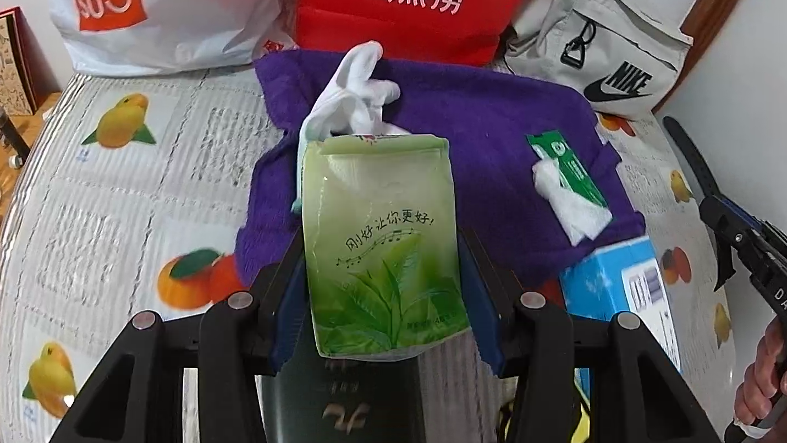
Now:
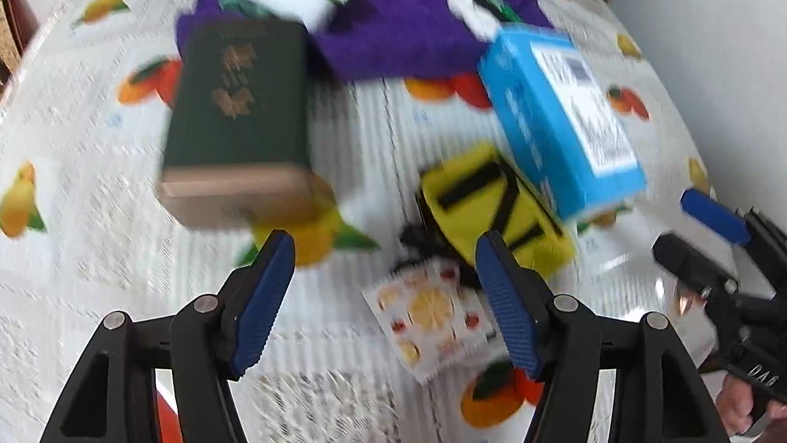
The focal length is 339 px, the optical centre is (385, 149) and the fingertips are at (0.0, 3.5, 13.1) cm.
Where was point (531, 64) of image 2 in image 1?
[619, 294]
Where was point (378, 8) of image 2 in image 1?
[464, 184]
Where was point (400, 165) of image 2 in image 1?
[482, 401]
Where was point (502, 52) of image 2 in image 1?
[593, 278]
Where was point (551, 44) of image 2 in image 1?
[637, 260]
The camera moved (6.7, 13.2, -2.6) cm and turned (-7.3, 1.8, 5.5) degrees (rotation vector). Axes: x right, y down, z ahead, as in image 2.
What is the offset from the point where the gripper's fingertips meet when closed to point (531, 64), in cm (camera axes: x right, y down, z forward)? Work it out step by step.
Same point in image 1: (619, 294)
Lens distortion: too large to triangulate
Depth ≈ 23.3 cm
Right of the camera ≈ 11.0 cm
Down from the camera ≈ -6.4 cm
Offset = (right, down, depth) - fingertips = (11.0, -6.4, 23.3) - (0.0, 3.5, 13.1) = (11.0, -9.9, 10.2) cm
Between the fingers? no
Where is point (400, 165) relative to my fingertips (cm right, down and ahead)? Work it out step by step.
Same point in image 1: (482, 401)
Lens distortion: too large to triangulate
Depth ≈ 23.6 cm
Right of the camera = (x - centre x) * depth / focal length = (400 - 385) * 23.6 / 339 = 1.0 cm
Down from the camera = (y - centre y) * depth / focal length = (165 - 149) * 23.6 / 339 = 1.1 cm
Offset = (right, down, depth) - fingertips = (1.0, 1.1, 23.6) - (0.0, 3.5, 13.1) = (1.0, -2.4, 10.5) cm
Between the fingers? no
